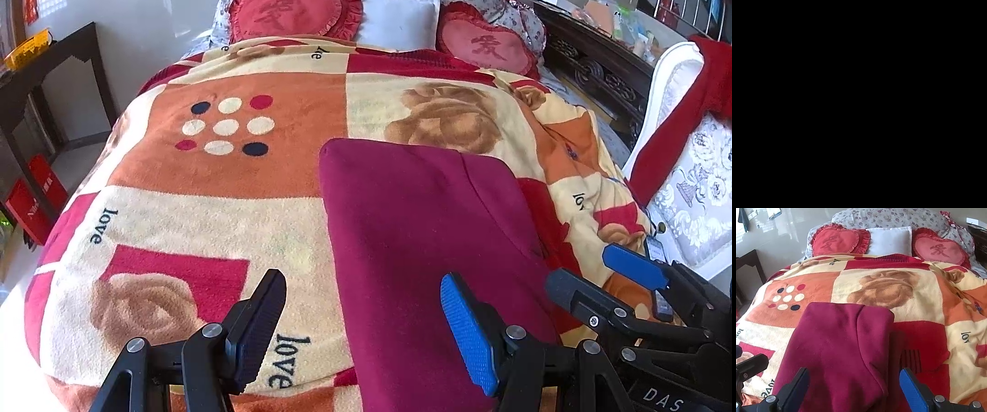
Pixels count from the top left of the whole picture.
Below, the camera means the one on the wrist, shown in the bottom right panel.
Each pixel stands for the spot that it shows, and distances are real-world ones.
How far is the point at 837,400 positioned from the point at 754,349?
1.009ft

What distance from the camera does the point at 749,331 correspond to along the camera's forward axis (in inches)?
13.49

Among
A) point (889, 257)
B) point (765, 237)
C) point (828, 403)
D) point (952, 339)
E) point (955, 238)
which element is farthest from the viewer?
point (765, 237)

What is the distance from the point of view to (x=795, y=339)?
0.729 feet

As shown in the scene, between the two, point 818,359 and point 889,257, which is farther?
point 889,257

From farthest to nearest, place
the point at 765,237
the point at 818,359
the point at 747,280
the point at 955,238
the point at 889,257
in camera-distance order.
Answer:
the point at 747,280, the point at 765,237, the point at 955,238, the point at 889,257, the point at 818,359

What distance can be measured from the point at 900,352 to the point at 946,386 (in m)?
0.113

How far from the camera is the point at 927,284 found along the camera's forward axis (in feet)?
1.241

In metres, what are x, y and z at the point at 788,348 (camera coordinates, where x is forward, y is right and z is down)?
(0.209, -0.123, 0.061)

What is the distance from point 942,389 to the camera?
0.188 metres

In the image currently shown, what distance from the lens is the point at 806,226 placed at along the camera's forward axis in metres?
1.231

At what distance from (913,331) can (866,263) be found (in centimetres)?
33.2

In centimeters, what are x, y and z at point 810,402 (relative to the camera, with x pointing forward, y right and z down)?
(13.6, -6.1, 10.9)

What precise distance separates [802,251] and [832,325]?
147.9 cm

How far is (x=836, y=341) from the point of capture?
213 millimetres

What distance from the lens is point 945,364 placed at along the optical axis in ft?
0.742

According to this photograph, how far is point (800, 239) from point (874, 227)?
2.900 feet

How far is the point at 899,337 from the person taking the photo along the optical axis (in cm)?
24.0

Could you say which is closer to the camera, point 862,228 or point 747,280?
point 862,228

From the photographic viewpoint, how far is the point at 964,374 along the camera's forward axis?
195 millimetres

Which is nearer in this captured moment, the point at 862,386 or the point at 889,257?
the point at 862,386

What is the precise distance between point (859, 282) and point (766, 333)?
31.0 cm

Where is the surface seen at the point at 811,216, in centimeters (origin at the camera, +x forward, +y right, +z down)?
(116.1, -48.5, -98.6)
